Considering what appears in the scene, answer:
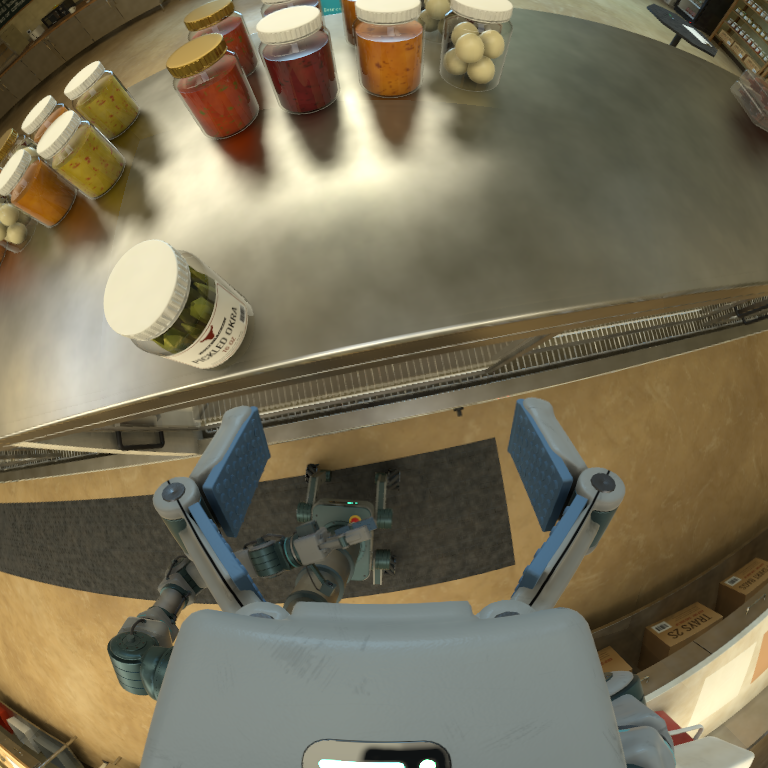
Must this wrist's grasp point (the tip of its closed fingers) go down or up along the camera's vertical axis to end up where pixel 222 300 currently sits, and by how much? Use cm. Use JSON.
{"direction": "up", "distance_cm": 8.4}

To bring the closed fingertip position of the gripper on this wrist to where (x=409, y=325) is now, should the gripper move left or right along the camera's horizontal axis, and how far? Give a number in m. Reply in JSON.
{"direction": "right", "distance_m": 0.023}

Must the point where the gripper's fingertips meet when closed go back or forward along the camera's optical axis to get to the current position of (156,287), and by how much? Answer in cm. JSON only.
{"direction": "forward", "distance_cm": 7.1}

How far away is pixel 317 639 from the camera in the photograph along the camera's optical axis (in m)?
0.045

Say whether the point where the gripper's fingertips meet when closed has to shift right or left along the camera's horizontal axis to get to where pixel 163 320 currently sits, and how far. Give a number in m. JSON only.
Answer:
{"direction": "left", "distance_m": 0.151}

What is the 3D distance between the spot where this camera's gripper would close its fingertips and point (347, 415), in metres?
0.942

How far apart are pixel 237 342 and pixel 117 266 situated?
129 mm

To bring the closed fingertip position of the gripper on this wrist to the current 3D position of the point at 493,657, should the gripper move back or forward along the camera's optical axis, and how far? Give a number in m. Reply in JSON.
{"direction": "back", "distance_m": 0.095}

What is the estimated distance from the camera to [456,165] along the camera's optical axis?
13.87 inches

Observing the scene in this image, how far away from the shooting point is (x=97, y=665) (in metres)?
1.624

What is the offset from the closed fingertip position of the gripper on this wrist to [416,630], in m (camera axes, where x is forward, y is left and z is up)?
(-0.088, -0.004, -0.021)

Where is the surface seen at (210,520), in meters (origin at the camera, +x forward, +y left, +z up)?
(0.086, 0.047, -0.037)

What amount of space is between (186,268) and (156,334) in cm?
5.1

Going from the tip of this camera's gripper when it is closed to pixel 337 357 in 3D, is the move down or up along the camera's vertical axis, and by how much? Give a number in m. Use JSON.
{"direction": "up", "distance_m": 0.042}

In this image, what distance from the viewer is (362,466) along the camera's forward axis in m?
1.735

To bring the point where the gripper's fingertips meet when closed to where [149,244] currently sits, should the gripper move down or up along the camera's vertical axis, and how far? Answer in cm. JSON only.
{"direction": "up", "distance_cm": 11.8}

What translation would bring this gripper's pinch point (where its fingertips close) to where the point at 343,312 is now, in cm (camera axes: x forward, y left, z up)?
(20.3, 4.0, 8.5)

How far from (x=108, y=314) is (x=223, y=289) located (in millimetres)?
97

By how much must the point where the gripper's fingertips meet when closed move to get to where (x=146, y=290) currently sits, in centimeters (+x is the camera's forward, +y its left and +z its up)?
(7.1, 16.5, 8.2)

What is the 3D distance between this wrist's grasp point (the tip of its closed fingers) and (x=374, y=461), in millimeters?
1645
